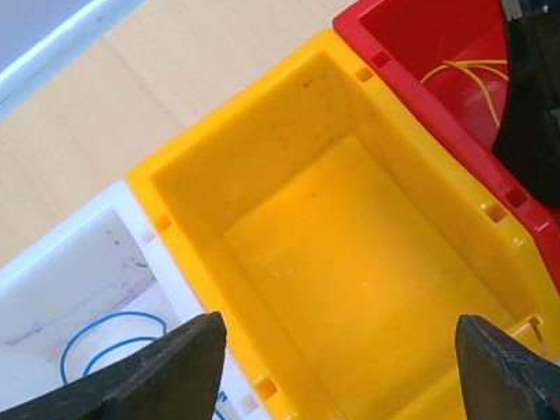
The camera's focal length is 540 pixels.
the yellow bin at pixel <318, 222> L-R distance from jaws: left by 0.7 inches
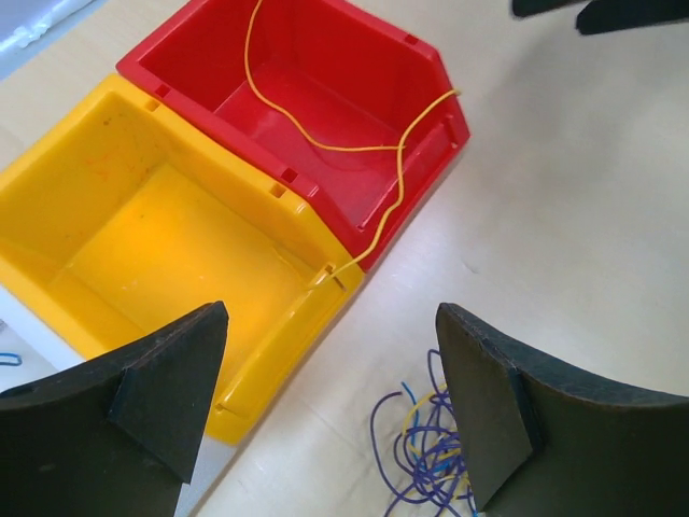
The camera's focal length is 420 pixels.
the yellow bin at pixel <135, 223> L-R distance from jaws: left by 5.4 inches
